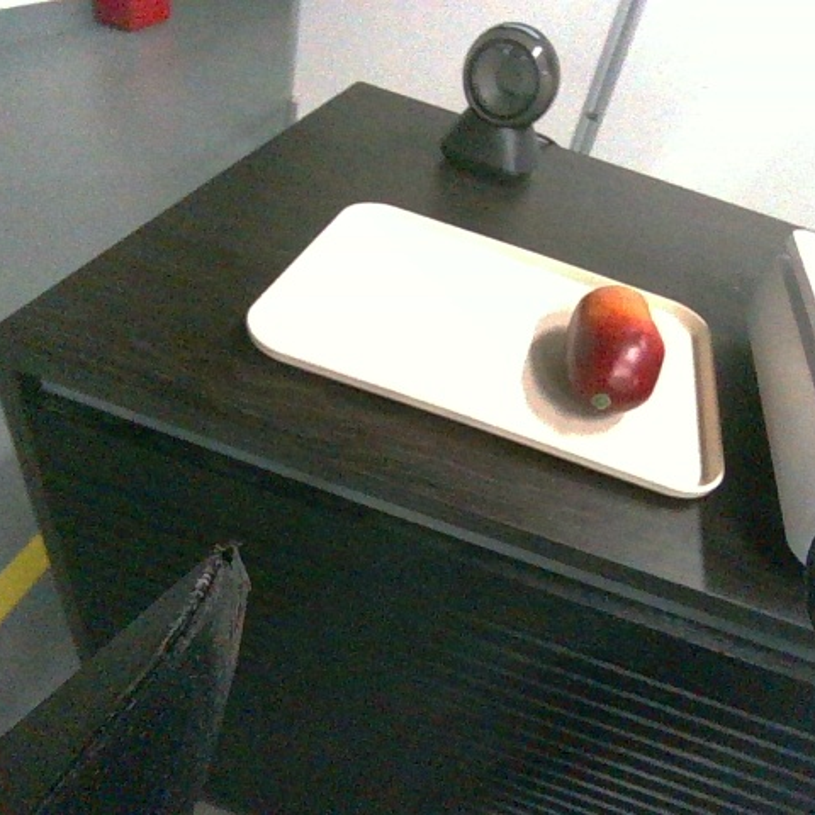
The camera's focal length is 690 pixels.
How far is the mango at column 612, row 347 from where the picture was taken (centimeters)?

40.5

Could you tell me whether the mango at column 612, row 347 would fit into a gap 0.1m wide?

yes

